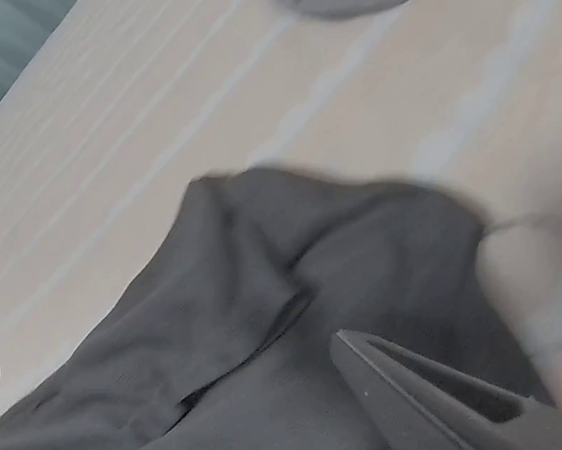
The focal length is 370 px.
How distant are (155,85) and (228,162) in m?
0.15

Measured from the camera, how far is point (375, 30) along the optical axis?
20.3 cm

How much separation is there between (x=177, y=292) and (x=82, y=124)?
0.32m

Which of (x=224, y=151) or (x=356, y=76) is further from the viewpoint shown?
(x=224, y=151)

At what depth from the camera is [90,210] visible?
11.52 inches

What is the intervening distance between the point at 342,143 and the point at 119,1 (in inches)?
22.48

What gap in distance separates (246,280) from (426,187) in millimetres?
86

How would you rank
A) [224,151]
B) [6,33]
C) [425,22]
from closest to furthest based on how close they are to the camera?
[425,22] → [224,151] → [6,33]

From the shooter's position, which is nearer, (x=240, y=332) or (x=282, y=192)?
(x=240, y=332)

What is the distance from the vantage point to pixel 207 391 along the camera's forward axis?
0.526ft

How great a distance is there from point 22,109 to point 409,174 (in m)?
0.79

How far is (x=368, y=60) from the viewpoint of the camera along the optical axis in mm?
199

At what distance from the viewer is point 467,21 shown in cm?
17.3

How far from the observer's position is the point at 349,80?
0.20 metres

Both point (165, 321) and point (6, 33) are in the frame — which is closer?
point (165, 321)

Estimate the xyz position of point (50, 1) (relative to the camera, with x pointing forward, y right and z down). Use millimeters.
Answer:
(976, -791, -809)

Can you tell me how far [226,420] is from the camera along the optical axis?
0.463ft

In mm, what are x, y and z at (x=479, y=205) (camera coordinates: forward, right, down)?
(147, 80, -6)

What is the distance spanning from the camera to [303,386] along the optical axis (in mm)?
140

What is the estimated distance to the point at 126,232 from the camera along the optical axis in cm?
25.3

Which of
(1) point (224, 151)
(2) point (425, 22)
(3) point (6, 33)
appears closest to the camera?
(2) point (425, 22)

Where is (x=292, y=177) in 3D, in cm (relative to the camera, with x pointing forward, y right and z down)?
(18.5, 0.6, -2.3)

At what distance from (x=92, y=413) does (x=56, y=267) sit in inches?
6.41
